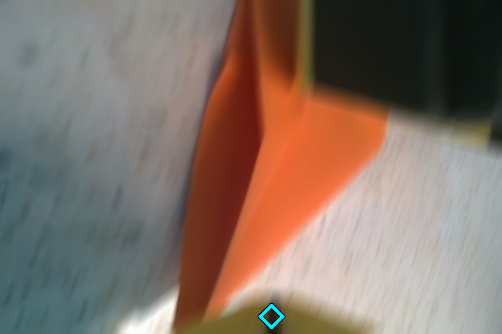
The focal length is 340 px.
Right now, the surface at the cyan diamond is 0.6 in from the gripper tips.
